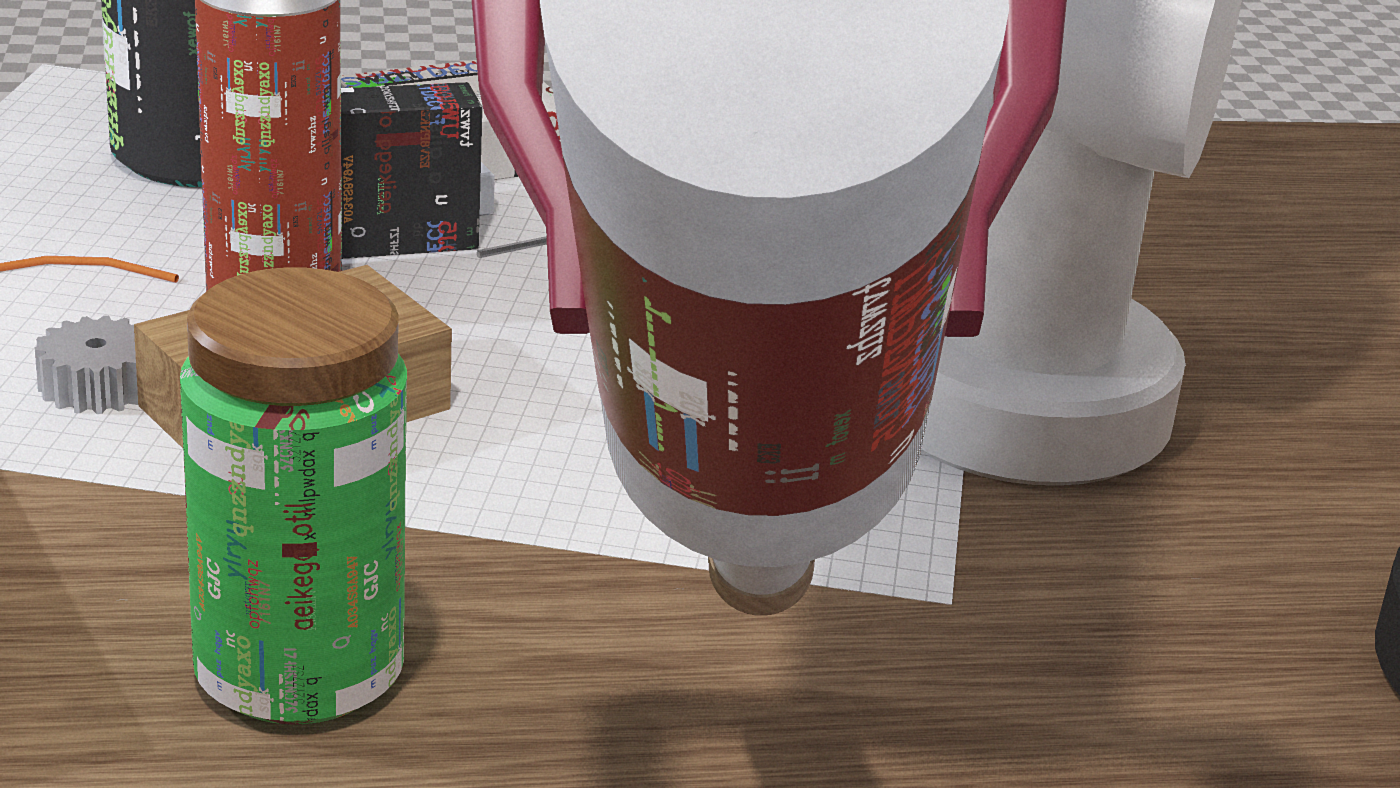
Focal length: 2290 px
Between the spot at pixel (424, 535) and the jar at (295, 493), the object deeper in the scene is the spot at pixel (424, 535).
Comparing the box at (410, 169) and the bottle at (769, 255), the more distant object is the box.
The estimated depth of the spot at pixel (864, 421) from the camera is 45.8 centimeters.
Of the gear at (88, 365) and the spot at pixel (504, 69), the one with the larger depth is the gear at (88, 365).
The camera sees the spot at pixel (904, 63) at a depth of 36.5 centimeters.
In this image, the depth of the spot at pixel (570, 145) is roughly 38.6 centimeters.
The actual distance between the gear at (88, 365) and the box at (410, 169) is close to 17.4 centimeters.
